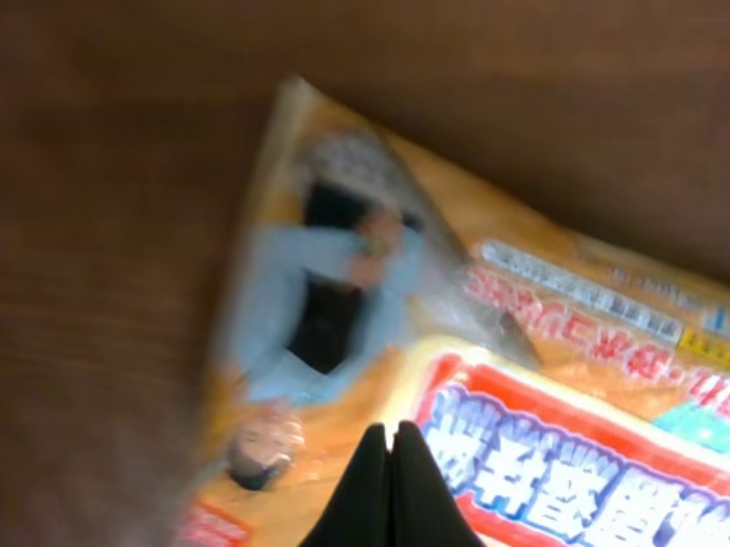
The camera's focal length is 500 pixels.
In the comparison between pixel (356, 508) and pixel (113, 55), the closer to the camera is pixel (356, 508).
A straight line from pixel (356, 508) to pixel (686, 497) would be 11.6 cm long.
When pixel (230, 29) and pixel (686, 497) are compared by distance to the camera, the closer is pixel (686, 497).
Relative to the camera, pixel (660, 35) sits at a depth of 12.2 cm.
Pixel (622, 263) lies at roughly 13.0 cm from the camera.
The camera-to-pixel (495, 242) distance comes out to 13.8 cm.
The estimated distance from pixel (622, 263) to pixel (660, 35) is 6.0 cm.
